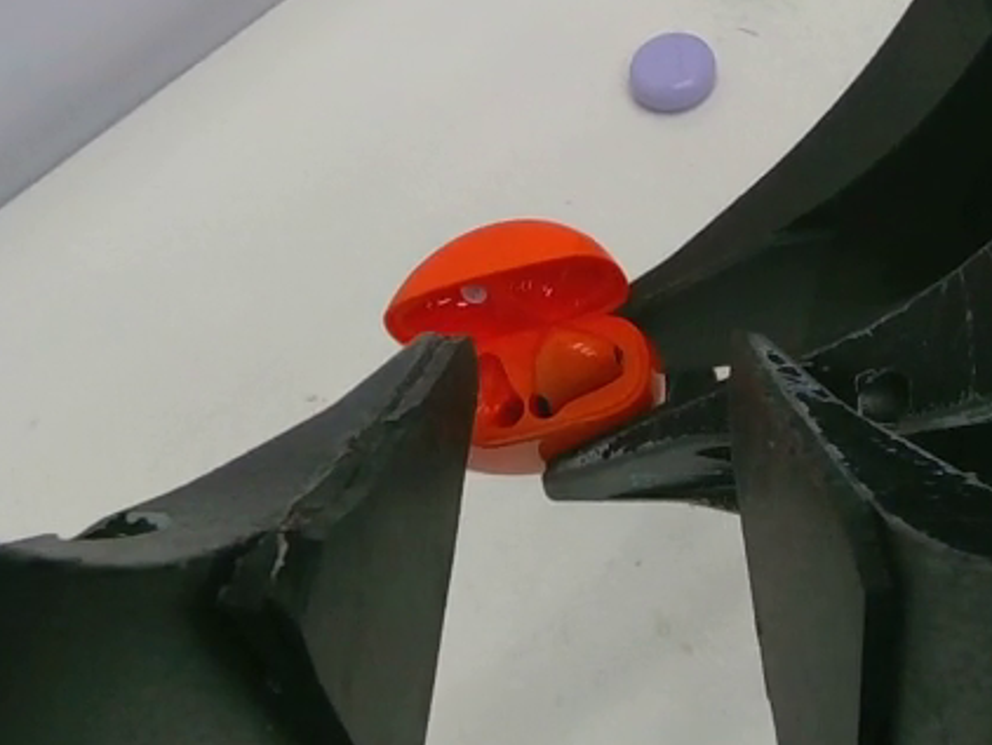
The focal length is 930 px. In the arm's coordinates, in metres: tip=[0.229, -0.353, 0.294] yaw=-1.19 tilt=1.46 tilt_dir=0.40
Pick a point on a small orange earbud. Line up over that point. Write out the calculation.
Small orange earbud: pixel (577, 363)
Spot straight below the gripper: (622, 407)
Error right in the picture ≈ -0.007 m
Error up in the picture ≈ 0.008 m
Picture right, in the arm's axes = (cos(yaw), sin(yaw)) = (cos(-1.19), sin(-1.19)) = (0.372, -0.928)
Picture up, in the arm's axes = (-sin(yaw), cos(yaw)) = (0.928, 0.372)
Move = error right * picture right + error up * picture up = -0.007 * (0.372, -0.928) + 0.008 * (0.928, 0.372) = (0.005, 0.009) m
Goal = tip + move = (0.229, -0.353) + (0.005, 0.009) = (0.234, -0.344) m
Distance to move = sqrt(0.005^2 + 0.009^2) = 0.010 m
Lined up before moving (within 0.02 m)? 0.010 < 0.02, so yes
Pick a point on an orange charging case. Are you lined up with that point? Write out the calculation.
Orange charging case: pixel (518, 285)
Spot straight below the gripper: (622, 407)
Error right in the picture ≈ -0.017 m
Error up in the picture ≈ 0.020 m
Picture right, in the arm's axes = (cos(yaw), sin(yaw)) = (cos(-1.19), sin(-1.19)) = (0.372, -0.928)
Picture up, in the arm's axes = (-sin(yaw), cos(yaw)) = (0.928, 0.372)
Move = error right * picture right + error up * picture up = -0.017 * (0.372, -0.928) + 0.020 * (0.928, 0.372) = (0.012, 0.023) m
Goal = tip + move = (0.229, -0.353) + (0.012, 0.023) = (0.241, -0.330) m
Distance to move = sqrt(0.012^2 + 0.023^2) = 0.026 m
Lined up (within 0.02 m)? 0.026 >= 0.02, so no
